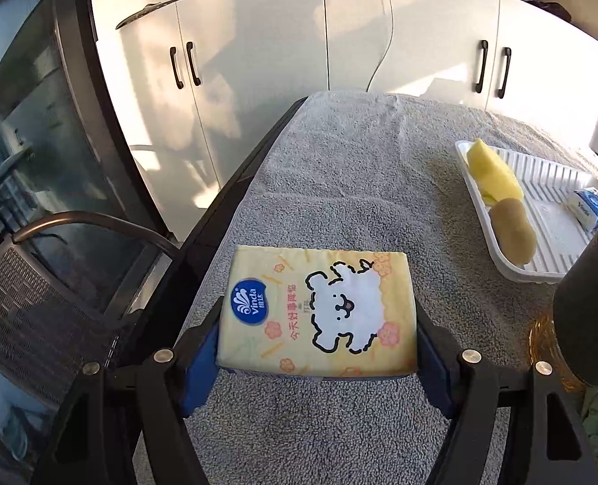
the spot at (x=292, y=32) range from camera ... 47.4cm.
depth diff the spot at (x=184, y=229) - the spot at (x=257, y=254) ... 105.3cm.
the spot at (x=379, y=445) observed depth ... 11.4cm.
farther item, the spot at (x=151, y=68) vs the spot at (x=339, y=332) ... The spot at (x=151, y=68).
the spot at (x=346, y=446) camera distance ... 11.7cm.
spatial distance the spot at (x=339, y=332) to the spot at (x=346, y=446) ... 8.5cm.
